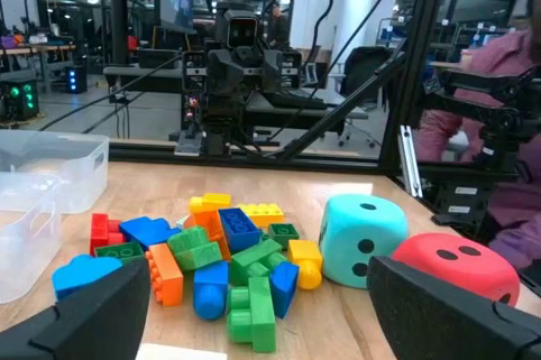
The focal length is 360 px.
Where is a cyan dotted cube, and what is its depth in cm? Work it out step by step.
Location: (363, 230)
Edges: (353, 287), (371, 196)
Span in the image = √((371 - 353)² + (287 - 196)²) = 93 px
Real span ≈ 10.0 cm
Distance = focal length × real span / span in the image = 360 × 10.0 / 93 = 38.7 cm
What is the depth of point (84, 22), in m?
4.715
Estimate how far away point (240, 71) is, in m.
0.484
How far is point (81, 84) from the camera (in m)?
4.968
